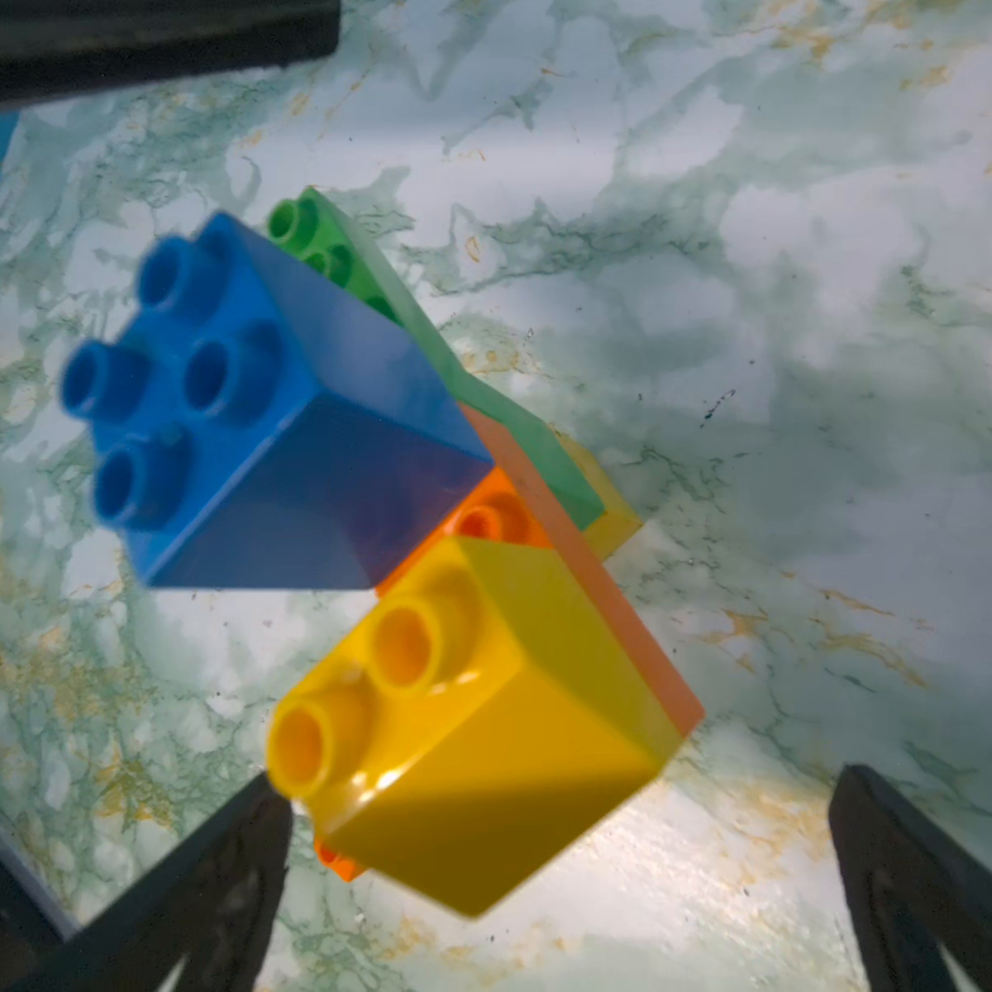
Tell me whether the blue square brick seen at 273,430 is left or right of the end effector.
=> left
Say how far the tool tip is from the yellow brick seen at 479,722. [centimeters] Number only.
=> 5
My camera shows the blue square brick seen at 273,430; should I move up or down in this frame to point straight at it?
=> up
